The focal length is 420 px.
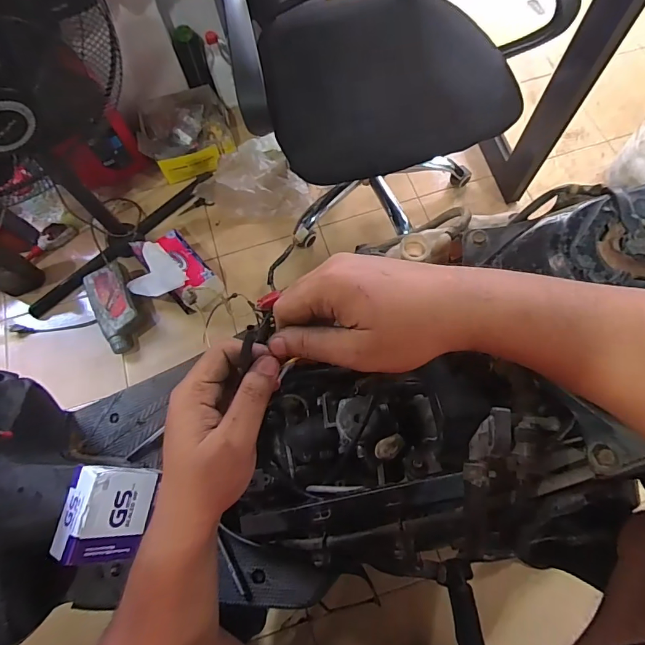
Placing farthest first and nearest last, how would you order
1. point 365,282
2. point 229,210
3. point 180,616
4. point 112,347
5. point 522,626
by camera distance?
point 229,210, point 112,347, point 522,626, point 180,616, point 365,282

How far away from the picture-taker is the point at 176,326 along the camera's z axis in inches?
44.18

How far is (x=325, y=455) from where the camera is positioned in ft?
1.828

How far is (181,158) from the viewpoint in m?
1.177

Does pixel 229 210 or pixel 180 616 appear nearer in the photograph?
pixel 180 616

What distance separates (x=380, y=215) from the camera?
3.783 ft

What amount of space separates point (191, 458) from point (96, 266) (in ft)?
3.584

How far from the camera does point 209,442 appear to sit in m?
0.264

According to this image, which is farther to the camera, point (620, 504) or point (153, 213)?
point (153, 213)

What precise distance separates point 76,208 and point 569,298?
3.804 feet

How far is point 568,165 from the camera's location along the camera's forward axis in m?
1.205

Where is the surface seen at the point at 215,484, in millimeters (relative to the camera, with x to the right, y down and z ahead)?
(-70, 106, 270)

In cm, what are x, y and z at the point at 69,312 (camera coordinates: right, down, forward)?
(-76.6, -3.1, 125.6)

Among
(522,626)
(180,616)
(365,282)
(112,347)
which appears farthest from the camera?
(112,347)

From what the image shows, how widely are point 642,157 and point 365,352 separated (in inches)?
45.29

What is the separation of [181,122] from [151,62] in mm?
157

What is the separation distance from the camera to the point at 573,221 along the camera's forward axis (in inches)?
12.73

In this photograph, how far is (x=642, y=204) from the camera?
0.320 metres

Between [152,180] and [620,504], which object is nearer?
[620,504]

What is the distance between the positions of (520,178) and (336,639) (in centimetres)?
116.1

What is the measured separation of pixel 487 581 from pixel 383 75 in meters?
1.092

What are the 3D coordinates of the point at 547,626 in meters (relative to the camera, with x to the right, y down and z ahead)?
(0.450, 0.608, 0.831)

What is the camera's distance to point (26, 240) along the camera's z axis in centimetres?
113.1
